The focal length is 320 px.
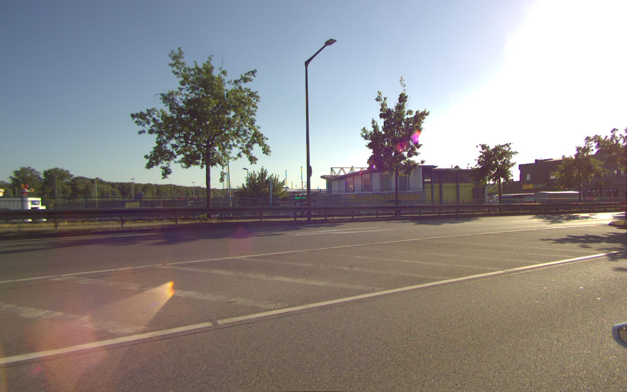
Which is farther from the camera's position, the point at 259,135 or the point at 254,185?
the point at 254,185

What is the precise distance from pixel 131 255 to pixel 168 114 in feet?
30.9

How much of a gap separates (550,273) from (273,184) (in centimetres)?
3475

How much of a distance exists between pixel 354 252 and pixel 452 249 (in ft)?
9.77

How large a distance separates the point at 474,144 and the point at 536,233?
58.1 ft

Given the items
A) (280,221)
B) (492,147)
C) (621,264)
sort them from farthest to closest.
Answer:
(492,147) → (280,221) → (621,264)

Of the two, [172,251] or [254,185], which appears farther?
[254,185]

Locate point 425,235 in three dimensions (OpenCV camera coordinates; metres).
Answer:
(4.01, 1.31, 11.78)

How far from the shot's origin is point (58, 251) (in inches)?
306

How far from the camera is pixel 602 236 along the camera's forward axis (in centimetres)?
1263

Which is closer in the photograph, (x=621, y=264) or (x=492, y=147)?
(x=621, y=264)

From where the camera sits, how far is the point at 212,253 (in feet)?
25.3

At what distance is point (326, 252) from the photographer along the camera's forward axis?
8.19 metres

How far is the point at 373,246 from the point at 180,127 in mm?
11010

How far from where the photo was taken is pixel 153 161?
1337cm

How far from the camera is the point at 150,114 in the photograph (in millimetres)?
13979

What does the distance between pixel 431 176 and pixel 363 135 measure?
23.5 meters

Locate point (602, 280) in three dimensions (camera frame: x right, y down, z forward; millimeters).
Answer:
(5338, 1468, 5989)

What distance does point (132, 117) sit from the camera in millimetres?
14057

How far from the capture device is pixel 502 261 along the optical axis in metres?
7.50

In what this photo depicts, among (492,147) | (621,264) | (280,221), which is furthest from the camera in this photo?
(492,147)

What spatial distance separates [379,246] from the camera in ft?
29.9

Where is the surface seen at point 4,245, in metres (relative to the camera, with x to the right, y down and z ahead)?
(-8.23, 1.19, 8.51)
